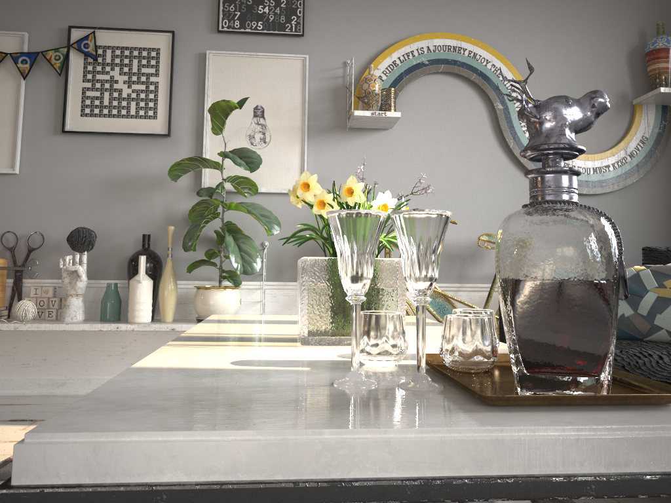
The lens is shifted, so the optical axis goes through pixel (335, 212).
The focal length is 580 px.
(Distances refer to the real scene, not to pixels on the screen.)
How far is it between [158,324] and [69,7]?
6.12 feet

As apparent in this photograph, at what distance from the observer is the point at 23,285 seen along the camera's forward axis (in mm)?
3076

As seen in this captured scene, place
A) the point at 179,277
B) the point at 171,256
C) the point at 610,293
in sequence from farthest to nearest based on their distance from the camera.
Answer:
the point at 179,277, the point at 171,256, the point at 610,293

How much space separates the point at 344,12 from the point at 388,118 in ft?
2.51

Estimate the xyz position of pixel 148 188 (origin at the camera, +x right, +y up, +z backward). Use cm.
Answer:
(-103, 13, -320)

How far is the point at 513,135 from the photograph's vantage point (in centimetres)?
339

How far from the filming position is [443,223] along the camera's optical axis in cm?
74

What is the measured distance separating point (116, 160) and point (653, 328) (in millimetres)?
2698

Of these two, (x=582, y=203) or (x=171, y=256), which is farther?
(x=582, y=203)

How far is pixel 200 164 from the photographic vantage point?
10.0ft

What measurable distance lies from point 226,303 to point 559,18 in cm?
260

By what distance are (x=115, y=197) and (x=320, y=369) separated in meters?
2.61

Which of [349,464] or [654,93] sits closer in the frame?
[349,464]

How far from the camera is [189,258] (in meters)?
3.19

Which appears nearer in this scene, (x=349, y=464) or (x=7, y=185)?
(x=349, y=464)

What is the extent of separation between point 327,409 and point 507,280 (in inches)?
10.4

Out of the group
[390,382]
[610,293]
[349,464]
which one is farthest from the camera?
[390,382]

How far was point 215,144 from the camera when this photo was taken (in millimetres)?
3240

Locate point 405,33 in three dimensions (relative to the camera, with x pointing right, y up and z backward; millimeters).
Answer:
(413, 1056, -3435)

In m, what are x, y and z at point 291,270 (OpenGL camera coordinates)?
(-0.25, -0.33, -3.23)

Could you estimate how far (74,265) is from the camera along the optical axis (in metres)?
2.95

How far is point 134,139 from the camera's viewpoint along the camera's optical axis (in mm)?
3223

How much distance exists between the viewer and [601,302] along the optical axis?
0.66 meters
